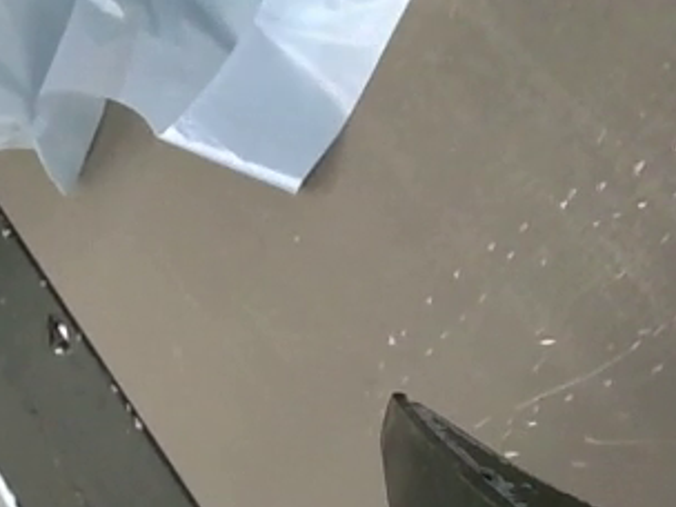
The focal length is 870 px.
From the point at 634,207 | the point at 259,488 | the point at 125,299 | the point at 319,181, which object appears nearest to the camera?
the point at 634,207

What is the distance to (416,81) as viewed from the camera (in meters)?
0.308

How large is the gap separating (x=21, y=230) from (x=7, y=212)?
0.014 m

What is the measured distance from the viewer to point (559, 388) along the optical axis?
0.289 m

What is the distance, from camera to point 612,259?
10.89 inches

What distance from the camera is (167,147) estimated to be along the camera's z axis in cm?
37.8

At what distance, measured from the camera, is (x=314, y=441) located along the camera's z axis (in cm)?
34.8

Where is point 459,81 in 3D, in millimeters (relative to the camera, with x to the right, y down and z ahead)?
(39, -56, 299)

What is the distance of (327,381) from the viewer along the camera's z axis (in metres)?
0.341

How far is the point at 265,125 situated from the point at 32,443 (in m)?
0.236

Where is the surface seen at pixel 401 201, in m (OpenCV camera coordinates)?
(0.021, -0.018, 0.315)

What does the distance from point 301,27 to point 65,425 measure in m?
0.239

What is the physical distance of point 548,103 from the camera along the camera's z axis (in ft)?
0.929

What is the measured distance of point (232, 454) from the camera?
0.374 m

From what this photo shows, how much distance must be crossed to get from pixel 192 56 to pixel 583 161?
0.158m

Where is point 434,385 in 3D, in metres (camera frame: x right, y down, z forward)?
(0.033, 0.047, 0.315)

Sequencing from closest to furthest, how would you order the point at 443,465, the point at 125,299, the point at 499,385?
1. the point at 443,465
2. the point at 499,385
3. the point at 125,299

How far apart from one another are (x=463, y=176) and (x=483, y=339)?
0.179 ft

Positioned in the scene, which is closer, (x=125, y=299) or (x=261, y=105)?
(x=261, y=105)

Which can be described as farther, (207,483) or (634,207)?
(207,483)

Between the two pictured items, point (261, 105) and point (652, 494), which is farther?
point (261, 105)

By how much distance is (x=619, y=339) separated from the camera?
0.910 ft

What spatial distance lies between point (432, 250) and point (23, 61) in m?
0.199
